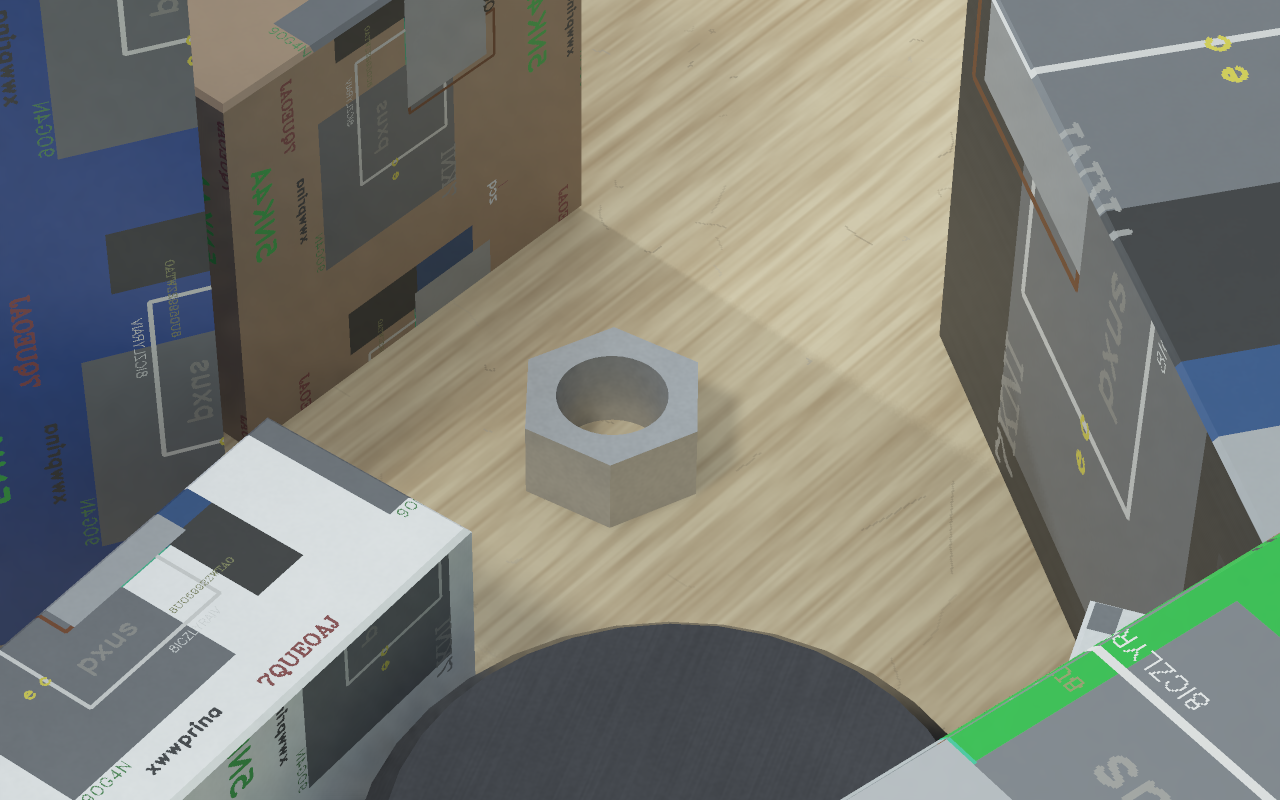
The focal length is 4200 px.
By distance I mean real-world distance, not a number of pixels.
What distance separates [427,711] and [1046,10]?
13.4 cm

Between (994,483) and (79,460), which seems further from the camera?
(994,483)

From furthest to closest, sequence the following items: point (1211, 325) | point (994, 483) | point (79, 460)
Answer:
point (994, 483) > point (79, 460) > point (1211, 325)

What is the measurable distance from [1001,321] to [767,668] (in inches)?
3.34

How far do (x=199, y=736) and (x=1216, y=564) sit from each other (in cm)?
13.3

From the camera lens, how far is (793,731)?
55.5cm

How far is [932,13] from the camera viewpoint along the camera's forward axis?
2.351 ft

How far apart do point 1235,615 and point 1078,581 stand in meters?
0.294

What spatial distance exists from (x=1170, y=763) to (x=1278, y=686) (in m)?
0.011

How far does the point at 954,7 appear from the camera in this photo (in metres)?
0.718

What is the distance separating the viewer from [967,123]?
622 mm

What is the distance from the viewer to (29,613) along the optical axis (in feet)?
1.994

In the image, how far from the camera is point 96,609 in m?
0.557

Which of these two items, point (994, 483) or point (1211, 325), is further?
point (994, 483)

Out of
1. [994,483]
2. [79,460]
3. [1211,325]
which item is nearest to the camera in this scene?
[1211,325]

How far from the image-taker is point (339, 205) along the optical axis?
626mm

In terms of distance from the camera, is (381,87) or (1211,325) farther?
(381,87)

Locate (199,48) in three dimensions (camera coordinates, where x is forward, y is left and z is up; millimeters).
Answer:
(601, 63, 50)

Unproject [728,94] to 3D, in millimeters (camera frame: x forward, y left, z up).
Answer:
(701, -15, 51)

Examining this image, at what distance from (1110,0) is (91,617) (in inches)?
6.65

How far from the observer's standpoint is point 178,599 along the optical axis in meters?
0.558

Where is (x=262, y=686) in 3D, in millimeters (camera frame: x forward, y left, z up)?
(548, 49, -37)

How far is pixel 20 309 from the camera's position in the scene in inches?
22.34
